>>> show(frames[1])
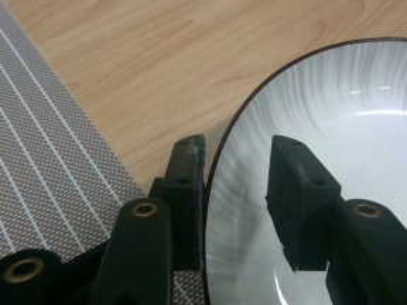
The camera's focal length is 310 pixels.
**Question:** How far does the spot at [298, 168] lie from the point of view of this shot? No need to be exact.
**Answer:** 79mm

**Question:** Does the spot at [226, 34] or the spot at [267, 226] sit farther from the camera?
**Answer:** the spot at [226, 34]

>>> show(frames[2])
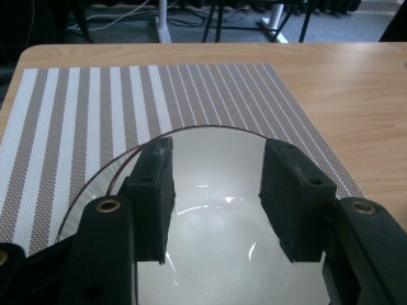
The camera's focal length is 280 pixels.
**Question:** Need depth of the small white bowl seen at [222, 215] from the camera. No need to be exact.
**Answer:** 194mm

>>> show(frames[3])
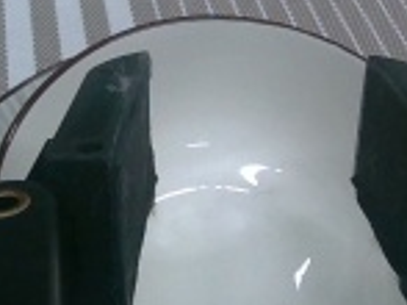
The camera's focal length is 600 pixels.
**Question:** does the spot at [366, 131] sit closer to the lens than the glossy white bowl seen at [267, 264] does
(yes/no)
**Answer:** yes

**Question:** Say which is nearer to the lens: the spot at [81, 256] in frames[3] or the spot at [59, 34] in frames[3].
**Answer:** the spot at [81, 256] in frames[3]

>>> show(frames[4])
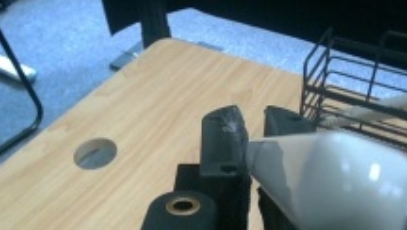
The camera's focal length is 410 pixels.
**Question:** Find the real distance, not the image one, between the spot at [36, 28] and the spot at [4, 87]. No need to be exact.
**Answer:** 463mm

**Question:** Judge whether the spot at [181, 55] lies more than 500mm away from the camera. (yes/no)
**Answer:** yes

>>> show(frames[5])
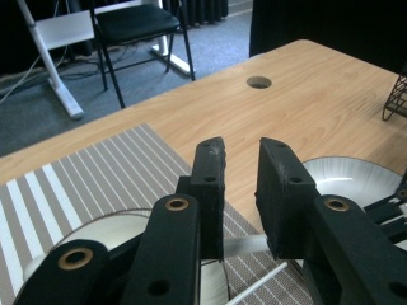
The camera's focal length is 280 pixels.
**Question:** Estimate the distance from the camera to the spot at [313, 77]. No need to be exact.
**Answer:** 550mm

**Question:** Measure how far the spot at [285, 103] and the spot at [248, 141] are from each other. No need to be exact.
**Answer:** 128mm

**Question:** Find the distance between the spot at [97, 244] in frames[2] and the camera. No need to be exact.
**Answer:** 58mm

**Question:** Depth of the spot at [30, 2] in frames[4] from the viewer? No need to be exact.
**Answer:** 2192mm

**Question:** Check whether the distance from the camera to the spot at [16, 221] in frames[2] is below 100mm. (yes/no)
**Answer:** no

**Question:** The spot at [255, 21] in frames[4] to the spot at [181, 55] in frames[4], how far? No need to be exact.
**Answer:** 969mm

